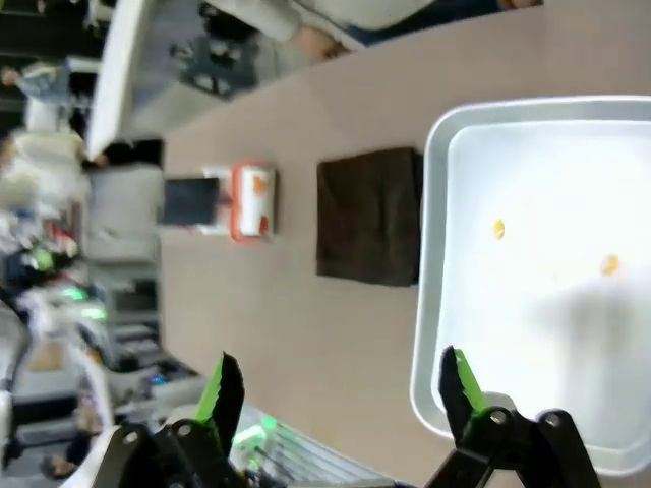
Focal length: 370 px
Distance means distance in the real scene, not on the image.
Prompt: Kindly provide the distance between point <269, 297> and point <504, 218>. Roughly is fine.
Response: 394 millimetres.

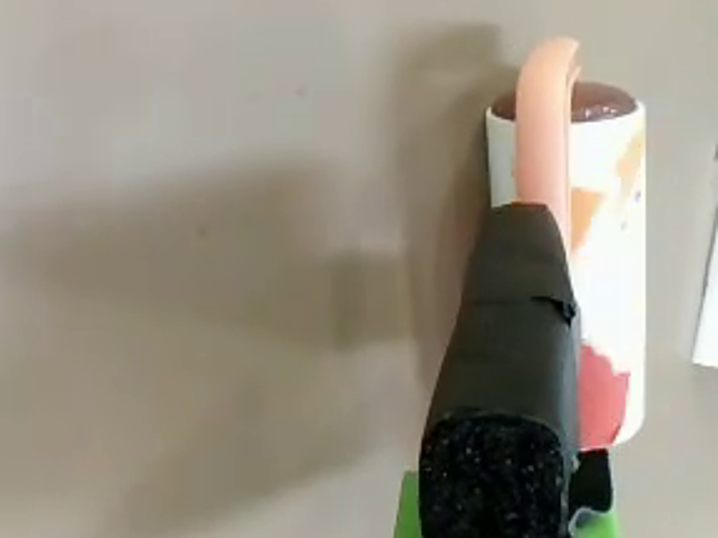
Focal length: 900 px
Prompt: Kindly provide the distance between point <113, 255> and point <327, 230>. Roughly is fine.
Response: 59 millimetres.

